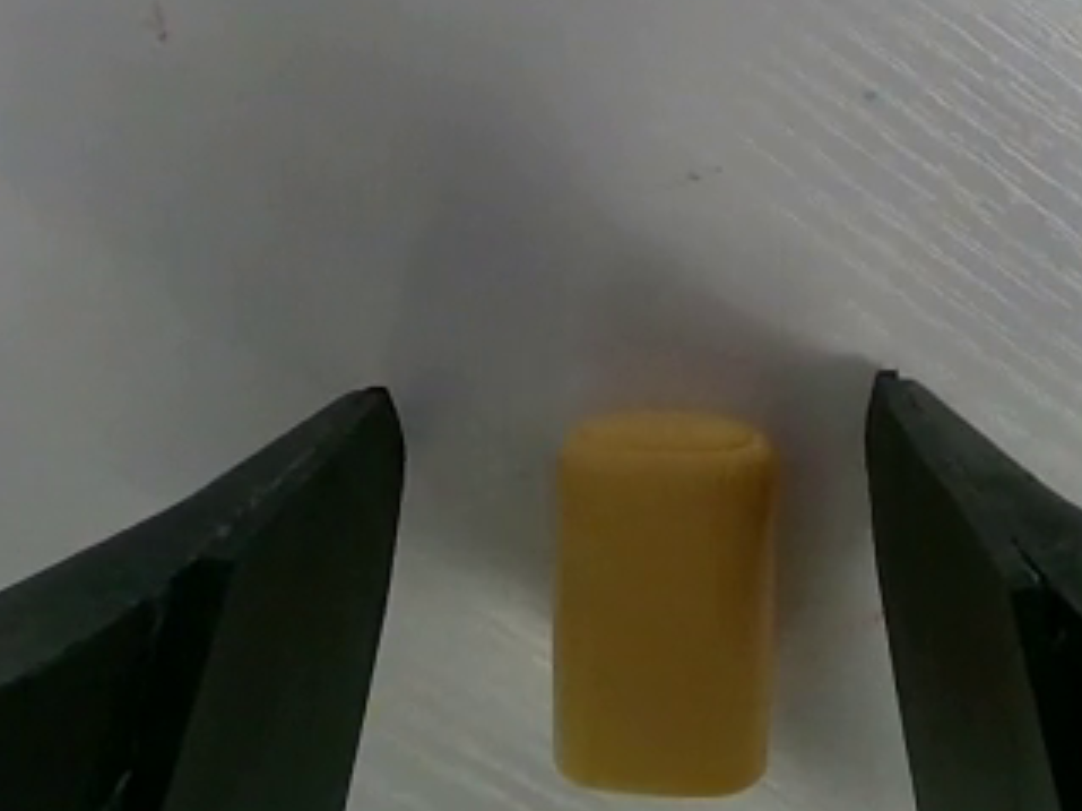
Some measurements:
Could you tell me how long the orange stub at pixel (666,493) is in the real world? Roughly is fine.
4 centimetres
Check whether the width of the orange stub at pixel (666,493) is under 5.2 centimetres. Answer yes or no.
Yes
What is the depth value of the orange stub at pixel (666,493)? Roughly is fine.
14 centimetres
